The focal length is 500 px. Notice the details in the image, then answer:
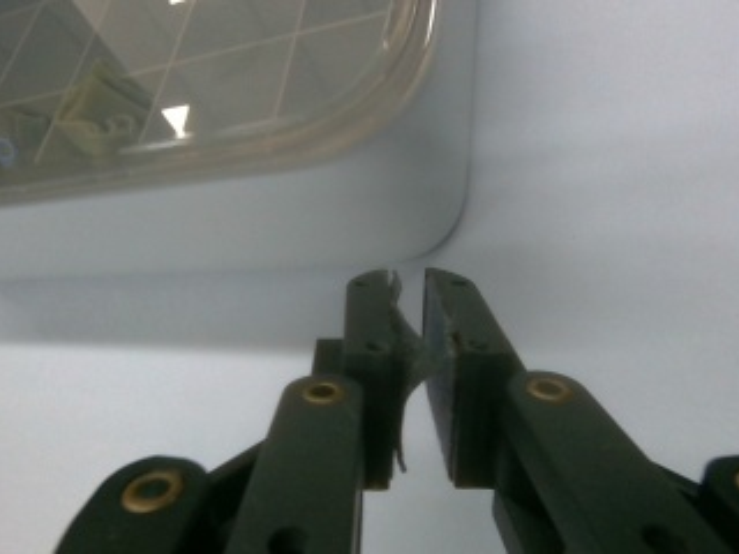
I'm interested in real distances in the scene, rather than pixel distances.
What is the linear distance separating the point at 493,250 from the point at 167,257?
132 millimetres

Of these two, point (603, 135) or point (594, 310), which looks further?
point (603, 135)

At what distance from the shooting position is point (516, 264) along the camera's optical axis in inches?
7.09

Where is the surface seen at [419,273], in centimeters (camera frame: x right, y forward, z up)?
(1.9, 19.0, 0.1)

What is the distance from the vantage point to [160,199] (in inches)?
6.22

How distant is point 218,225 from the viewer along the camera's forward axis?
17.5 centimetres

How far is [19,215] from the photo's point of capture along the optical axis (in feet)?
0.588

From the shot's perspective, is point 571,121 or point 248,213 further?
point 571,121

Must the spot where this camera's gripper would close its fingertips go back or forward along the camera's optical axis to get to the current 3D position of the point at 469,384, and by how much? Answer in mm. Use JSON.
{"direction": "back", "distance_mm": 37}

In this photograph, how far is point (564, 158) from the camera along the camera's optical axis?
19.2 cm

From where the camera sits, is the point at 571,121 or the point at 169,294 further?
the point at 169,294

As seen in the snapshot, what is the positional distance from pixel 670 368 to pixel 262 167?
131 mm

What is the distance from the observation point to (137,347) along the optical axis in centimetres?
22.7

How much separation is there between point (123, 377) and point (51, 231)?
0.071m

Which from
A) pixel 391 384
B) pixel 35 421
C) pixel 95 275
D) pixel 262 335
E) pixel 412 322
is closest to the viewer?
pixel 391 384

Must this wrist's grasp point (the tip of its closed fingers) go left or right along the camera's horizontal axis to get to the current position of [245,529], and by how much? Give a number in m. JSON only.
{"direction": "left", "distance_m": 0.019}

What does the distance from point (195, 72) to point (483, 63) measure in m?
0.127

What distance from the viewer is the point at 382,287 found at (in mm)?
101

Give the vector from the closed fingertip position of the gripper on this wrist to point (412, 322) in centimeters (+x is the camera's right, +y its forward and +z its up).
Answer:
(0.9, 7.0, -1.0)

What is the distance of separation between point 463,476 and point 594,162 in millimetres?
148

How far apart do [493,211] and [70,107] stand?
0.612ft

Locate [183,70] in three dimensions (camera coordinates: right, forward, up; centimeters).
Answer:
(-7.8, 20.8, 8.7)

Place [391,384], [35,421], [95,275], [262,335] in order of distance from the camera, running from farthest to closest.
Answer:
[95,275], [35,421], [262,335], [391,384]

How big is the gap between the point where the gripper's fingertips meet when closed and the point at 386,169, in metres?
0.047

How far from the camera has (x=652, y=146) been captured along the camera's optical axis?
182 mm

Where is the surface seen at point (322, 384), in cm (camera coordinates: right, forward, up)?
(-0.7, 7.3, -1.6)

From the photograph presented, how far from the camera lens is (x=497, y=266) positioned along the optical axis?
0.182 m
